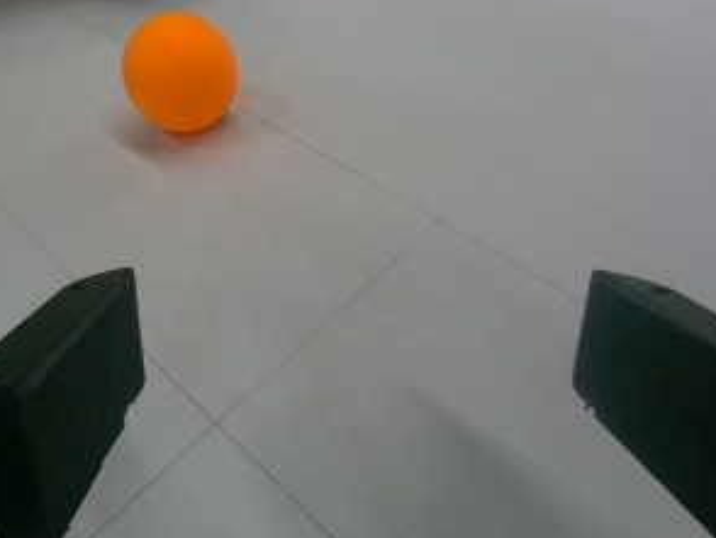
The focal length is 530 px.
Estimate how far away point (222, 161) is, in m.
0.190
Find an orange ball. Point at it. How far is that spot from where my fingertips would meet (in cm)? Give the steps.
Where the fingertips would meet: at (350, 300), depth: about 11.2 cm
Orange ball: at (179, 57), depth: about 17.2 cm
Forward = object depth - fingertip depth = 17.2 - 11.2 = 6.0 cm
Right of the fingertips: about -5.1 cm
Down from the fingertips: about -7.6 cm
Total distance = sqrt(forward^2 + right^2 + down^2) = sqrt(6.0^2 + (-5.1)^2 + (-7.6)^2) = 10.9 cm
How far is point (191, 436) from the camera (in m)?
0.125
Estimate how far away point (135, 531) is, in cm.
11.1
